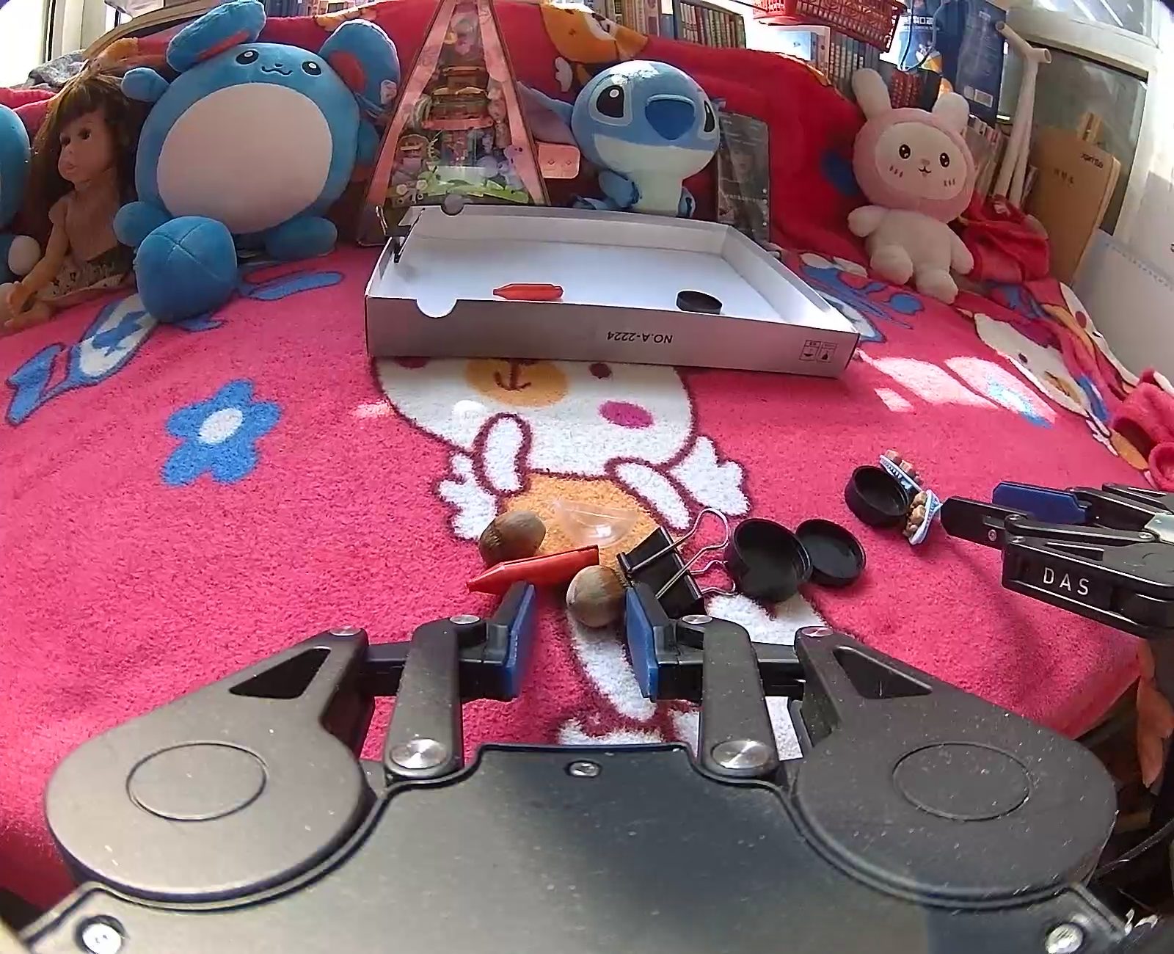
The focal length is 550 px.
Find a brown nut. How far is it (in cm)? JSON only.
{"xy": [593, 595], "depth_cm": 16.6}
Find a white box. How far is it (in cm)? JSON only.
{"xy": [610, 346], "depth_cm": 29.7}
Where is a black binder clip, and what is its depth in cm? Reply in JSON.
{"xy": [661, 573], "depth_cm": 18.2}
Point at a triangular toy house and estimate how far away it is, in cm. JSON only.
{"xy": [459, 118], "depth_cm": 40.3}
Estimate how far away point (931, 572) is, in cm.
21.0
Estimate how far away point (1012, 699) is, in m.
0.156
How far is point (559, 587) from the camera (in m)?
0.178
